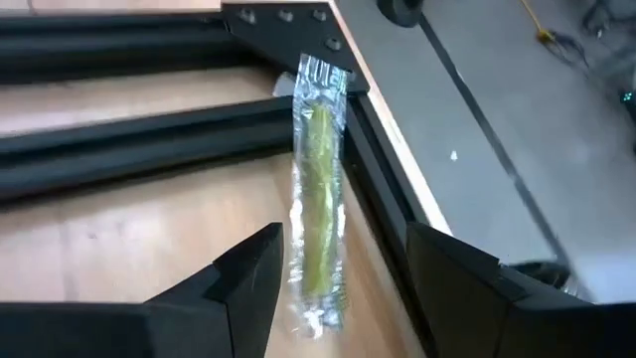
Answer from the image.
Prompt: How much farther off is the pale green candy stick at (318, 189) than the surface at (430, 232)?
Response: approx. 4.1 cm

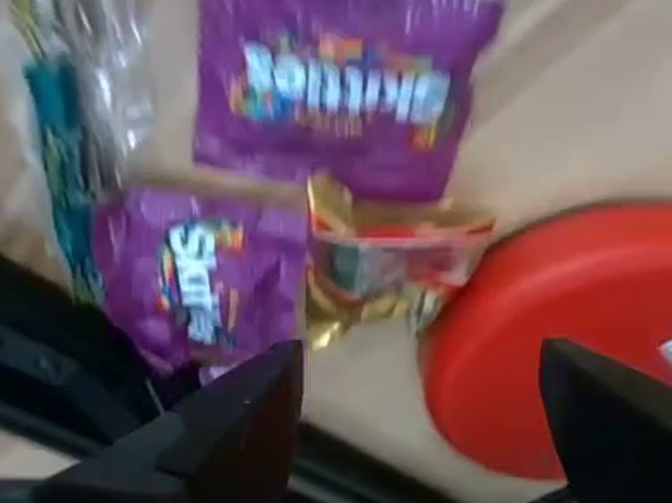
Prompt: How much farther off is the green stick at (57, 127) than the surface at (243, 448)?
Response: approx. 10.0 cm

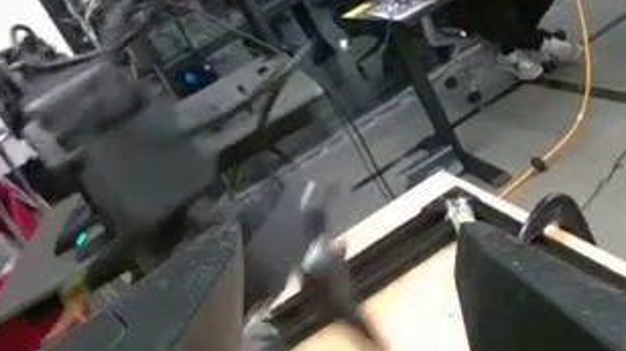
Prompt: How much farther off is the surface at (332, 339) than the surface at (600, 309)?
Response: approx. 70.6 cm

